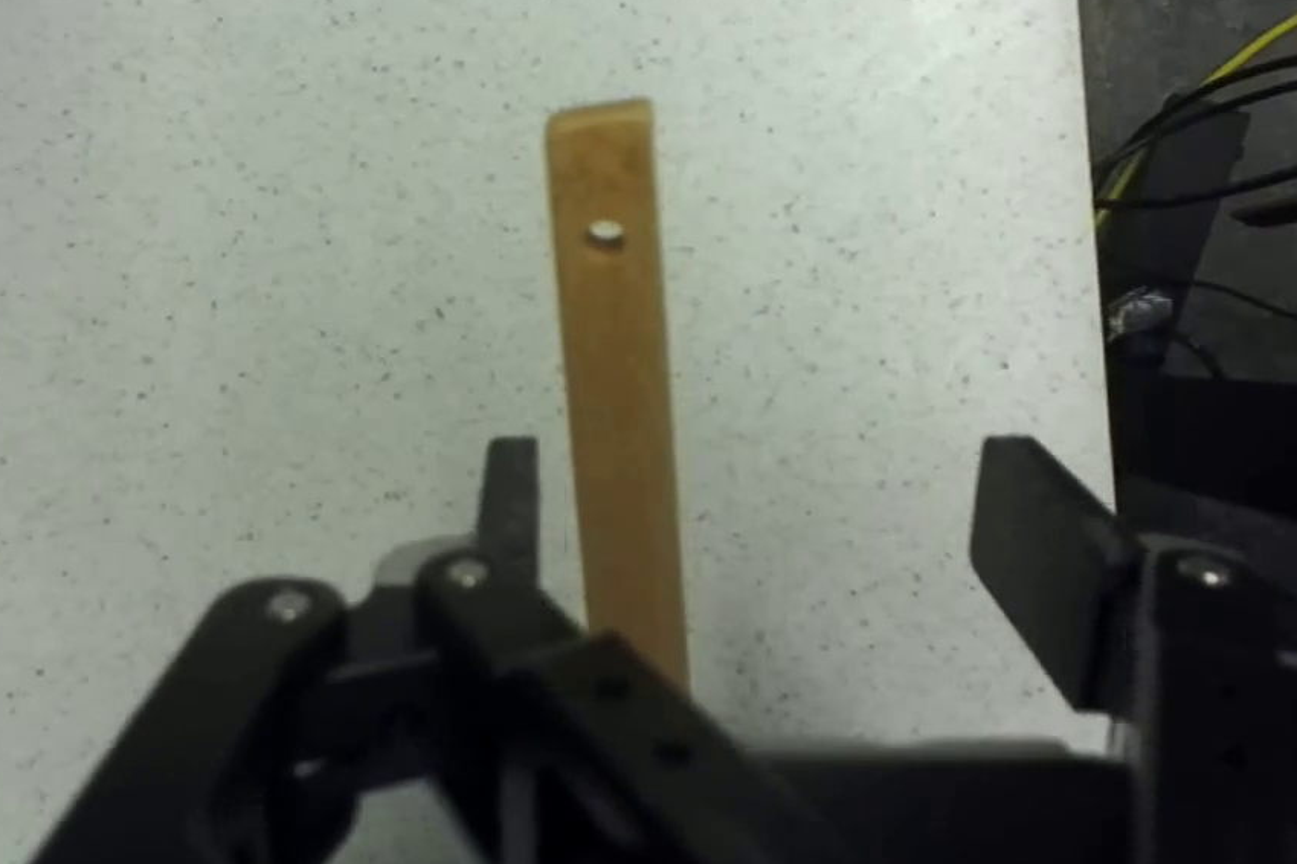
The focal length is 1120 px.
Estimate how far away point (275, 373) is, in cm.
30.5
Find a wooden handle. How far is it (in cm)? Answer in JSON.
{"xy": [605, 232], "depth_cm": 13.4}
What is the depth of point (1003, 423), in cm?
27.8
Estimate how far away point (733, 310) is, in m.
0.29
